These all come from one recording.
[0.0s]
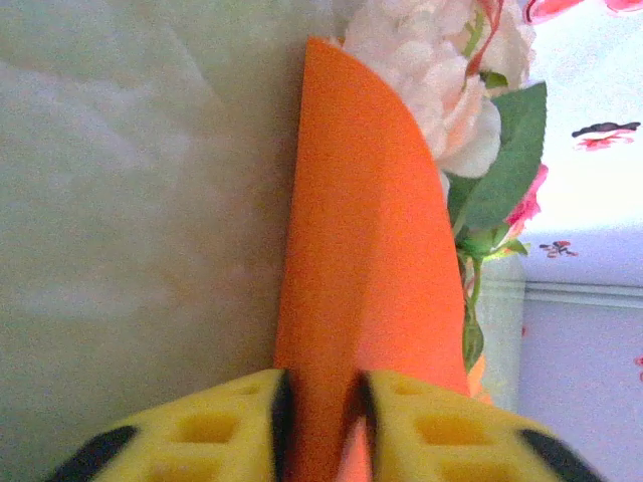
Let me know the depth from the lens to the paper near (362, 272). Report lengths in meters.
The z-distance from the camera to the paper near (362, 272) is 0.098 meters.

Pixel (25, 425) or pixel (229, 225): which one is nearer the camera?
Comparing pixel (25, 425) with pixel (229, 225), the nearer to the camera is pixel (25, 425).

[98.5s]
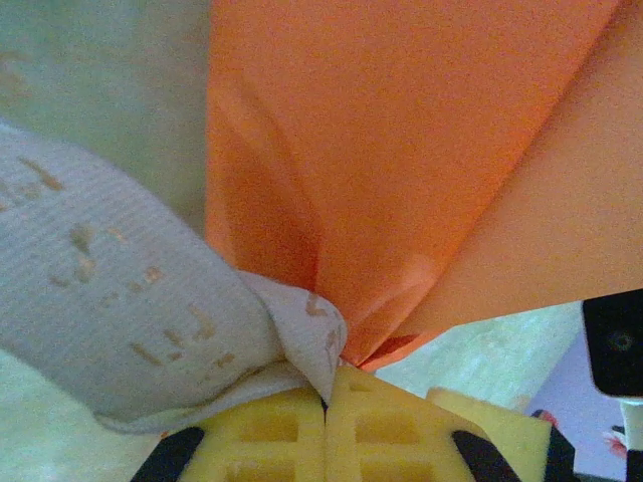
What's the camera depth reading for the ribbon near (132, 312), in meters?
The ribbon near (132, 312) lies at roughly 0.051 meters from the camera.

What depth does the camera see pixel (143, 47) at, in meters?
The camera depth at pixel (143, 47) is 0.082 meters.

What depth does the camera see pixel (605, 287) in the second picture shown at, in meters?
The camera's distance to pixel (605, 287) in the second picture shown comes out to 0.072 meters.

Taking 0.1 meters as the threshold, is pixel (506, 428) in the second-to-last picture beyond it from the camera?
no

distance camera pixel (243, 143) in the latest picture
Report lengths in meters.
Measured from the camera, pixel (243, 143) in the latest picture is 0.070 meters away.

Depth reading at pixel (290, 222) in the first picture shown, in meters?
Along the camera's viewing axis, pixel (290, 222) in the first picture shown is 0.116 meters out.

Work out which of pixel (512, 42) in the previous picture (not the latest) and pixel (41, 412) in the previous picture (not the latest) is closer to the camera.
Of pixel (512, 42) in the previous picture (not the latest) and pixel (41, 412) in the previous picture (not the latest), the camera is closer to pixel (41, 412) in the previous picture (not the latest).

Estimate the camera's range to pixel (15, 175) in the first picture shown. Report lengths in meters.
Pixel (15, 175) in the first picture shown has a depth from the camera of 0.067 meters.

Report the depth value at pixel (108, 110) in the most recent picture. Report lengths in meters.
In camera coordinates, pixel (108, 110) in the most recent picture has a depth of 0.083 meters.

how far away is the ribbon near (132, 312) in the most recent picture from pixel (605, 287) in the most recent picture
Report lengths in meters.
The distance of pixel (605, 287) in the most recent picture from the ribbon near (132, 312) in the most recent picture is about 0.080 meters.

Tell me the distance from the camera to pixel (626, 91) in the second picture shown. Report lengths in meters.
The camera's distance to pixel (626, 91) in the second picture shown comes out to 0.063 meters.

